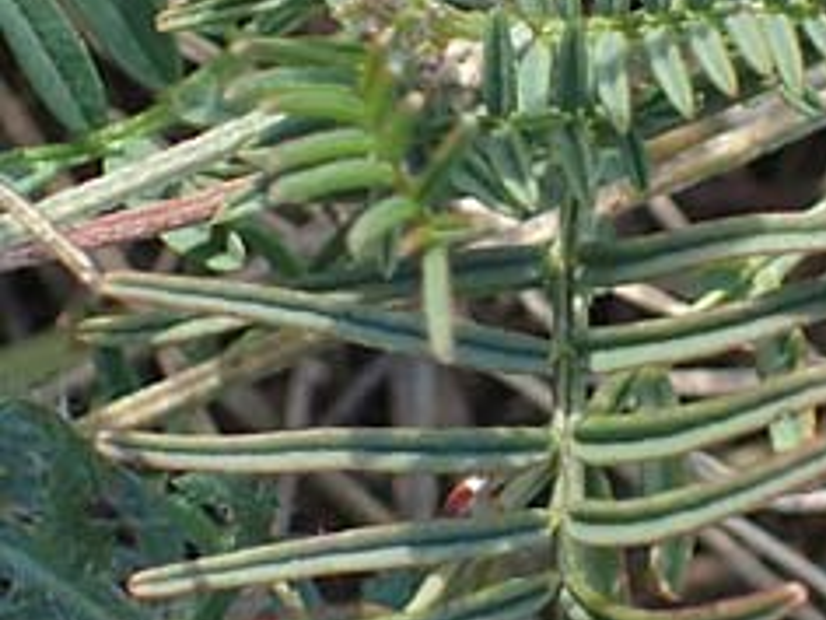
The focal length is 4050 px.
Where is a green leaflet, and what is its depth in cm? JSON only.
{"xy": [334, 450], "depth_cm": 18.9}
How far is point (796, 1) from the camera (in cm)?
19.7
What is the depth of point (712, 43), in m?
0.19
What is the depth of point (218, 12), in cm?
20.4
